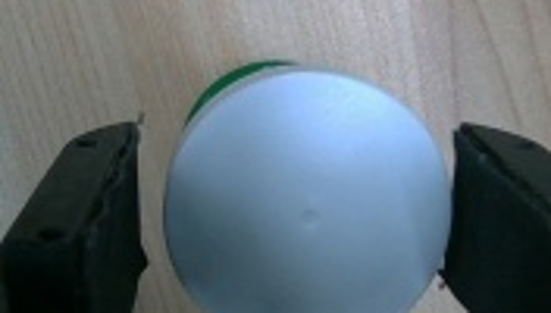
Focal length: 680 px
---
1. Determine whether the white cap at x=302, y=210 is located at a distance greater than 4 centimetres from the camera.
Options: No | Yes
Yes
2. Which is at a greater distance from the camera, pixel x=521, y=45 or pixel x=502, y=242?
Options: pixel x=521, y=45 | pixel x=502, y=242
pixel x=521, y=45
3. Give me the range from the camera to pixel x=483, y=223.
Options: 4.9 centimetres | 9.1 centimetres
9.1 centimetres
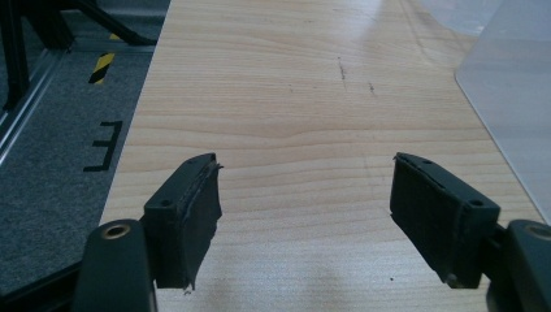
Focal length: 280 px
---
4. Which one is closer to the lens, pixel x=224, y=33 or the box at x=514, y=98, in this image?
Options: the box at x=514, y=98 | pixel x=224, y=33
the box at x=514, y=98
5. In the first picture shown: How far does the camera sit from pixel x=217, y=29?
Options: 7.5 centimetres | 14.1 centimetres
14.1 centimetres
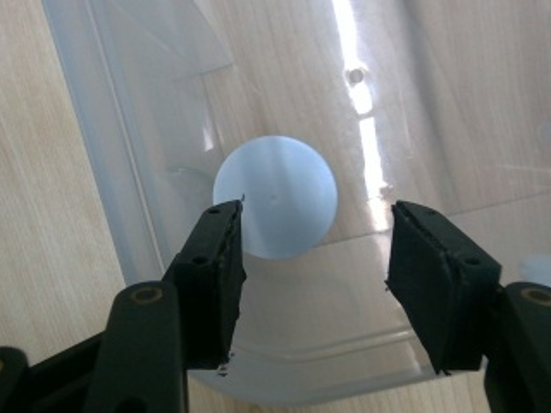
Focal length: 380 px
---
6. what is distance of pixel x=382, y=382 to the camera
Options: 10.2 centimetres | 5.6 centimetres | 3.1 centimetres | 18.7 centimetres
18.7 centimetres
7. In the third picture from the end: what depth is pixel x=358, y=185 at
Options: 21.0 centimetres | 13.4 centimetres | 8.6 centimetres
8.6 centimetres
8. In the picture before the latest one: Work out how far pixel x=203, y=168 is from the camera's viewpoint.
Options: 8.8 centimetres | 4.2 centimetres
8.8 centimetres
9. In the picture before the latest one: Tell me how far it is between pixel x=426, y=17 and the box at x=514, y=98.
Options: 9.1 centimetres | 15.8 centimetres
15.8 centimetres
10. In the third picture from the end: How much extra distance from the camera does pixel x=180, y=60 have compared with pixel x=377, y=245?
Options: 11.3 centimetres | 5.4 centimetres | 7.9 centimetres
5.4 centimetres
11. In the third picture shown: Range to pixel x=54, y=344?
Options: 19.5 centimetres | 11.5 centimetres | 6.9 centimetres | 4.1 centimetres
19.5 centimetres
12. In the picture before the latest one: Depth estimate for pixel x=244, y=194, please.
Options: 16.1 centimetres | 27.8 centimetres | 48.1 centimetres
16.1 centimetres
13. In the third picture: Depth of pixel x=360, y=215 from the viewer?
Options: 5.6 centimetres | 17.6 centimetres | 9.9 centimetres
17.6 centimetres
